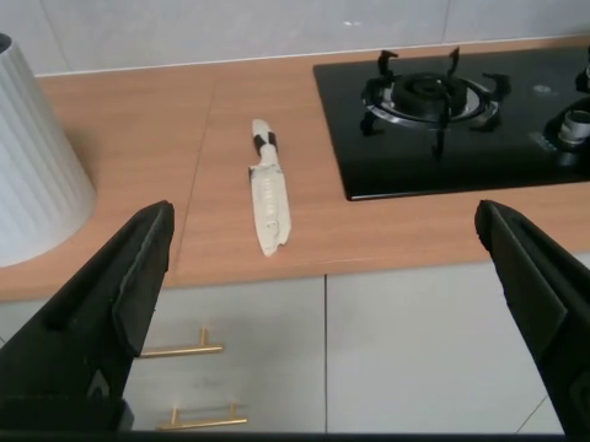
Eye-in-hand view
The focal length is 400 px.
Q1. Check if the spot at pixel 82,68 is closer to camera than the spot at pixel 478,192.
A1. no

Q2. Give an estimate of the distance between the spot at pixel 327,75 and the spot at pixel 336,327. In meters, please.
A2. 0.469

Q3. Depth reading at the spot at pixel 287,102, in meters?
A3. 0.669

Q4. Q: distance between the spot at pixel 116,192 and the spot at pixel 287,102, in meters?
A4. 0.313

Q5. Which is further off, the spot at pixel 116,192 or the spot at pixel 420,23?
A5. spot at pixel 420,23

